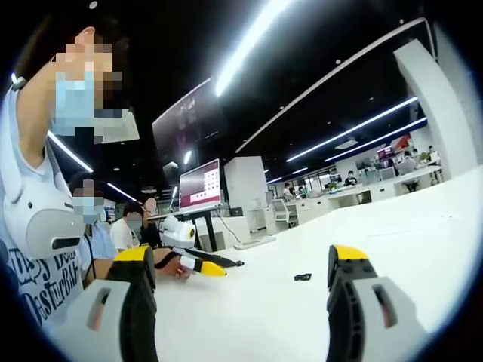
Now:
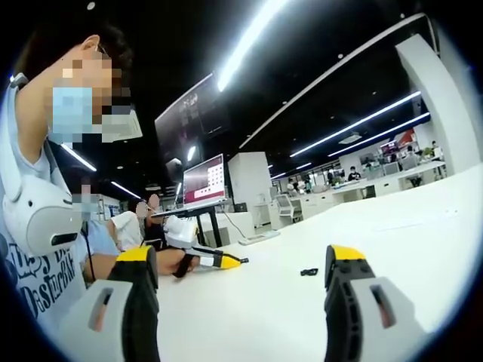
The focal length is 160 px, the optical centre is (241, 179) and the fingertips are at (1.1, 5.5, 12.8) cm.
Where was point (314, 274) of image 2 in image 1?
[307, 279]
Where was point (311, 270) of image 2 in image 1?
[305, 275]
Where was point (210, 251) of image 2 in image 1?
[207, 255]
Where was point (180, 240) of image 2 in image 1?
[175, 238]
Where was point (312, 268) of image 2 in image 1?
[305, 273]
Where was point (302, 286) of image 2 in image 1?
[297, 291]
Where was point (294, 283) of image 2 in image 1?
[289, 288]
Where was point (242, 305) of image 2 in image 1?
[238, 309]
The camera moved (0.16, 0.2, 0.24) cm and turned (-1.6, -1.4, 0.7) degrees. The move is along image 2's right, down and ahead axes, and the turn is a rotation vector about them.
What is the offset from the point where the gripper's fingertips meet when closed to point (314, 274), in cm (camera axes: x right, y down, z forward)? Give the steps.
Same point in image 1: (307, 279)
Lens distortion: too large to triangulate
Depth ~ 21.8 cm
Right of the camera ~ 12.5 cm
Down from the camera ~ 16.3 cm
Offset = (right, down, depth) - fingertips = (12.5, 16.3, 21.8) - (1.1, 5.5, 12.8) = (11.4, 10.8, 9.0) cm
Between the fingers? no
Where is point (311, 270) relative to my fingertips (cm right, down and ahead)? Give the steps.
Same point in image 1: (305, 275)
Lens distortion: too large to triangulate
Depth ~ 23.0 cm
Right of the camera ~ 12.5 cm
Down from the camera ~ 16.2 cm
Offset = (right, down, depth) - fingertips = (12.5, 16.2, 23.0) - (1.1, 5.5, 12.8) = (11.4, 10.7, 10.2) cm
Between the fingers? no
